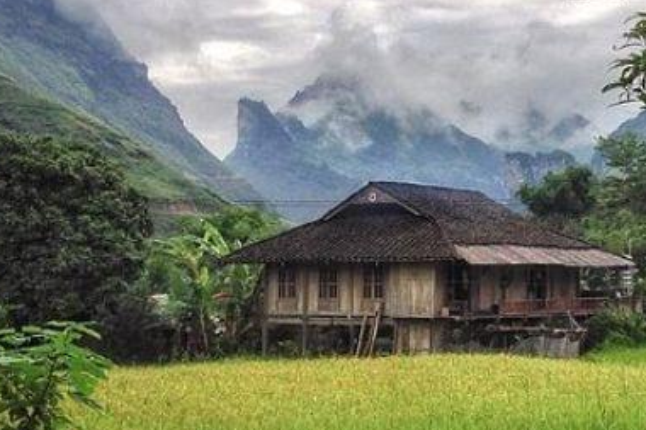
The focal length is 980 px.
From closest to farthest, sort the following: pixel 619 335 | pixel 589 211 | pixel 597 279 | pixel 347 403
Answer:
pixel 347 403
pixel 619 335
pixel 597 279
pixel 589 211

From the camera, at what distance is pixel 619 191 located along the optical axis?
63.1m

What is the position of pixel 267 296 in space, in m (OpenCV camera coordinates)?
(-1.71, 2.57, 31.08)

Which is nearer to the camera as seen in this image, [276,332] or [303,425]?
[303,425]

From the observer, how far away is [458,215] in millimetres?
30859

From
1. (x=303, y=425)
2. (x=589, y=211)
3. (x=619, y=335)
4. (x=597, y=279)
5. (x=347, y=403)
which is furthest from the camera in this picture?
(x=589, y=211)

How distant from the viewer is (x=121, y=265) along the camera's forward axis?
2912 centimetres

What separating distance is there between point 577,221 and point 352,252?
32.9 meters

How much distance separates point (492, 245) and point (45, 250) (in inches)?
503

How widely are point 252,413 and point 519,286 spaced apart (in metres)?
18.1

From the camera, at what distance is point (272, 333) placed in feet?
105

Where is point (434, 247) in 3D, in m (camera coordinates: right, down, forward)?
(3.14, 0.91, 27.32)

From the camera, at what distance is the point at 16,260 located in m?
28.2

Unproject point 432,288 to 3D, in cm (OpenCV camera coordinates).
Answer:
(317, 211, 2796)

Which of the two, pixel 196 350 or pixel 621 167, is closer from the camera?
pixel 196 350

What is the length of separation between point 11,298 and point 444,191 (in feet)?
47.4

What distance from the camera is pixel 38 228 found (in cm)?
2831

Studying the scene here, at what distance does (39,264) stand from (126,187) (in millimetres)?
3753

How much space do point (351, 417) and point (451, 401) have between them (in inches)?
71.6

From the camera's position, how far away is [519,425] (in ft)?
37.1

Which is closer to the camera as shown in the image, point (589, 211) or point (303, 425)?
point (303, 425)

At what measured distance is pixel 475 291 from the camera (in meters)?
28.6

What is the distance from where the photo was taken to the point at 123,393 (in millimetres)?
17663
